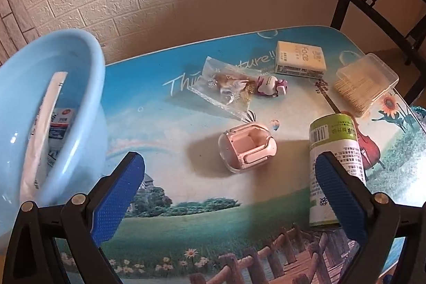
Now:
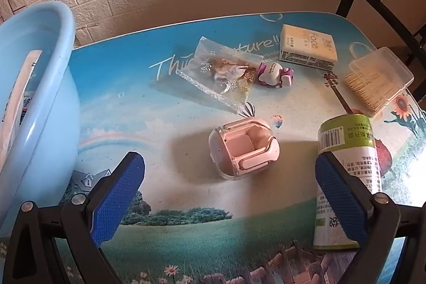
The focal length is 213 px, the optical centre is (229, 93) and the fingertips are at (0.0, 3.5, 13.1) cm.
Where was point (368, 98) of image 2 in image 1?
[355, 100]
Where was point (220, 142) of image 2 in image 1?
[227, 142]
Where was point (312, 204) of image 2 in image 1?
[307, 190]
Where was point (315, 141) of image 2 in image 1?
[307, 140]
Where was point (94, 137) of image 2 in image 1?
[119, 146]
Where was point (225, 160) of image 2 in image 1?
[233, 157]
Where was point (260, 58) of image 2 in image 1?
[258, 72]
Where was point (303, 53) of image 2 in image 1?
[295, 65]
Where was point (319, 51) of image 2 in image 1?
[309, 63]
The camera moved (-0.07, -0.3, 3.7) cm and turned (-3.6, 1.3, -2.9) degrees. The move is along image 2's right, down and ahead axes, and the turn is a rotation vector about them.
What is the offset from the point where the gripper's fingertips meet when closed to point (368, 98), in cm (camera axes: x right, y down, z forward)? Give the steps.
In image 1: (355, 100)
Lens distortion: too large to triangulate
Estimated depth ≈ 18.8 cm
Right of the camera ≈ 14.6 cm
Down from the camera ≈ 0.5 cm
From the fingertips = (right, down, depth) - fingertips = (14.6, 0.5, 18.8) - (0.0, 3.5, 13.1) = (14.6, -3.0, 5.7) cm
Is that point where the fingertips would close? no
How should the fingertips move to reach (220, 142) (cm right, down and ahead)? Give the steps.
In image 1: (227, 142)
Lens distortion: small
Without the rotation = (227, 142) rotated by (3.6, -1.3, 2.9) degrees = (220, 128)
Disparity in y = 128 - 142 = -14 px
Pixels from centre = 128 - 93 = 35 px
Depth = (focal length * move down - pixels from centre * move ahead) / disparity = (213 * (-0.3) - 35 * 3.7) / (-14) = (-63.9 - 129.5) / (-14) = -193.4 / (-14) = 13.8 cm
Right of the camera = (x - centre x) * depth / focal length = (220 - 229) * 13.8 / 213 = -0.6 cm
Down from the camera = (y - centre y) * depth / focal length = (142 - 93) * 13.8 / 213 = 3.2 cm
From the fingertips = (right, down, depth) - fingertips = (-0.6, 3.2, 13.8) - (0.0, 3.5, 13.1) = (-0.6, -0.3, 0.7) cm
Is that point where the fingertips would close? maybe
